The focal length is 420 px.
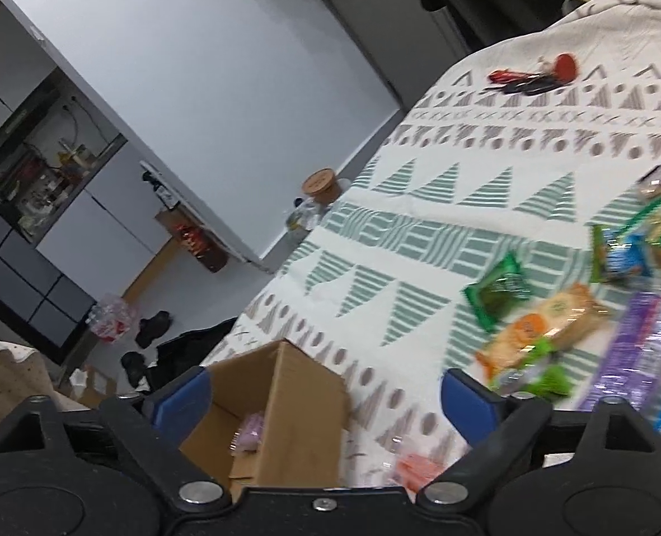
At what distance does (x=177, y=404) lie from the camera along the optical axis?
10.8cm

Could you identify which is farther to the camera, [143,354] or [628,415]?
[143,354]

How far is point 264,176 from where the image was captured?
1.53m

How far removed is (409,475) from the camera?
0.26 metres

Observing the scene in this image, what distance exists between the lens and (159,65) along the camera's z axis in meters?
1.23

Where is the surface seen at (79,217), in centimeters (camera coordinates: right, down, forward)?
(-152.9, -31.5, 221.7)

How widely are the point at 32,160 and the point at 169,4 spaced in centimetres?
189.9

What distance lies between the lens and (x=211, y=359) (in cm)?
56.2

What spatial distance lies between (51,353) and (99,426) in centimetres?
339.0

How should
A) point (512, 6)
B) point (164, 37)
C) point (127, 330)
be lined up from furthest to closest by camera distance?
point (127, 330), point (164, 37), point (512, 6)

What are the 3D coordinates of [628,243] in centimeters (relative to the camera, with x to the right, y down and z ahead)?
(20.7, -1.8, 23.7)

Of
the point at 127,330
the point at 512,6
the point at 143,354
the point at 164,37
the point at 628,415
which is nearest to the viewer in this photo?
the point at 628,415

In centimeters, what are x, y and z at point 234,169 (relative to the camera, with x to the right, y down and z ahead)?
(-34.8, -36.0, 146.4)

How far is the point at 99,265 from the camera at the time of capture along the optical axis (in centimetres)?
235.4

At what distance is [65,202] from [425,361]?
2.53m

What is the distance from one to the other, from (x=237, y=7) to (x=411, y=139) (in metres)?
1.13

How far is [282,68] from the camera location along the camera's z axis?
1.46m

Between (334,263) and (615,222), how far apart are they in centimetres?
34.7

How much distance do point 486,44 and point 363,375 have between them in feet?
2.31

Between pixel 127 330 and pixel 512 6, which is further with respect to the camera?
pixel 127 330

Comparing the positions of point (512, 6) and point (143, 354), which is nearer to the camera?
point (512, 6)

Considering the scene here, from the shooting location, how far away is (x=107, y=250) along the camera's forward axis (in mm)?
2361

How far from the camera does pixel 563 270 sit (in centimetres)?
30.9
